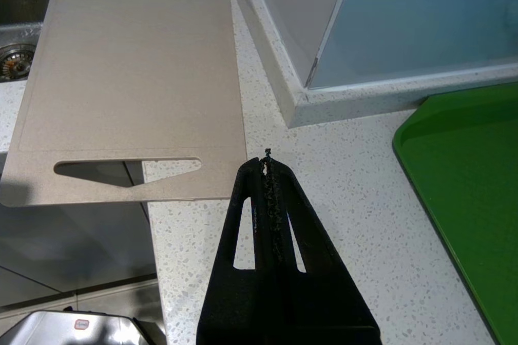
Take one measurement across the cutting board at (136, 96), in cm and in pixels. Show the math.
Real size ~ 24.9 cm
Edge pixels: (22, 101), (239, 93)
Apparent size = sqrt((239 - 22)**2 + (101 - 93)**2) = 217 px
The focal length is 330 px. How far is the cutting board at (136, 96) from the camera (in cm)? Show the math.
Depth = focal length * real size / apparent size = 330 * 24.9 / 217 = 37.9 cm
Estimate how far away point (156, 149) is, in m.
0.352
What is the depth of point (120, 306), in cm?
103.9
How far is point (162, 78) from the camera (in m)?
0.406
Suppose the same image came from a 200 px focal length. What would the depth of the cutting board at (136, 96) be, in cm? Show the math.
Depth = focal length * real size / apparent size = 200 * 24.9 / 217 = 22.9 cm
